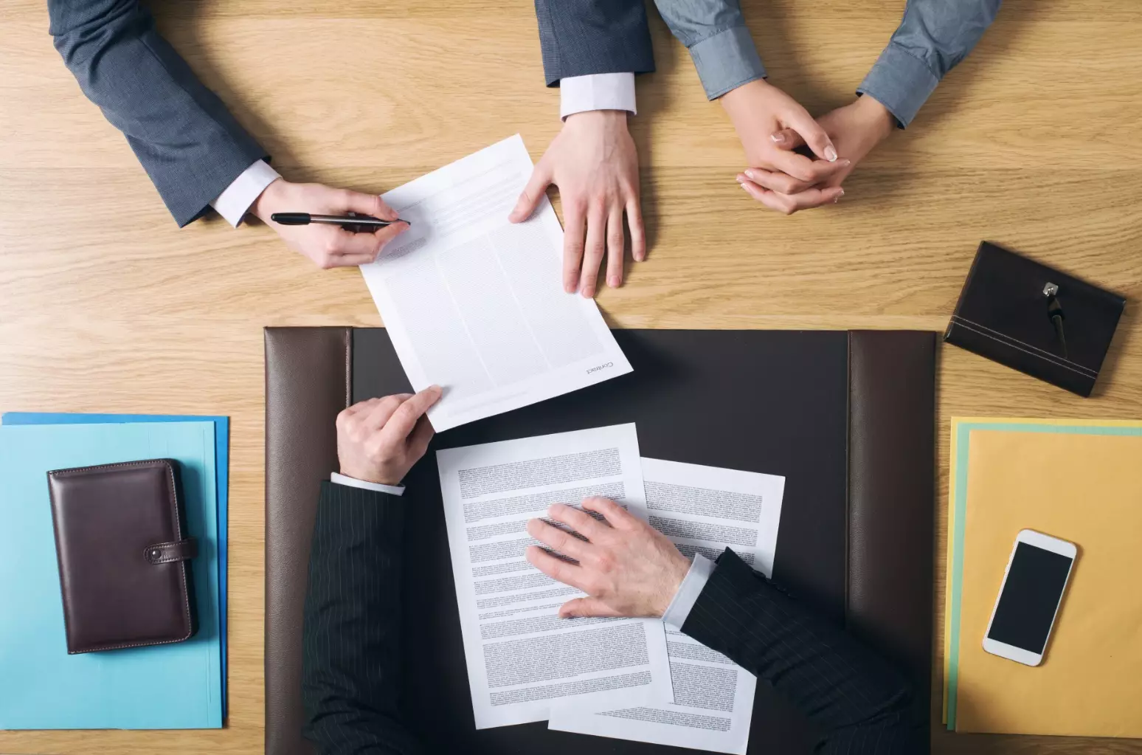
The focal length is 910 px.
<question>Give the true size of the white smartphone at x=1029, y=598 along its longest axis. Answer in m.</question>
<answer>Around 0.134 metres.</answer>
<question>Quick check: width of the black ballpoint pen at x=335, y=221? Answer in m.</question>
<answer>Around 0.009 metres.</answer>
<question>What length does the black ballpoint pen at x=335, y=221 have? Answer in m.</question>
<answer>Around 0.144 metres.</answer>
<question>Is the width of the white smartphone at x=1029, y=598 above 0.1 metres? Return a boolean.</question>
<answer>False</answer>
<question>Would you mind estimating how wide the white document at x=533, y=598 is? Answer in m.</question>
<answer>Around 0.211 metres.</answer>
